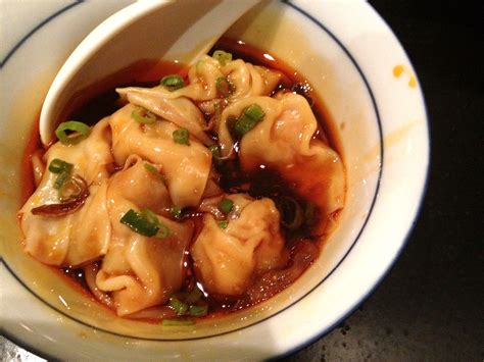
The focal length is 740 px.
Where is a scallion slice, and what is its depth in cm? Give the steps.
Position in the image: (74, 127)
Edge pixels: (55, 135), (90, 130)
Size in pixels = √((90 − 55)² + (135 − 130)²) = 35 px
Actual size ≈ 1.2 cm
Depth = focal length × actual size ÷ size in pixels = 740 × 1.2 ÷ 35 = 25.4 cm
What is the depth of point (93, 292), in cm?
24.1
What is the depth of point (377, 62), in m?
0.230
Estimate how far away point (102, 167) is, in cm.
25.0
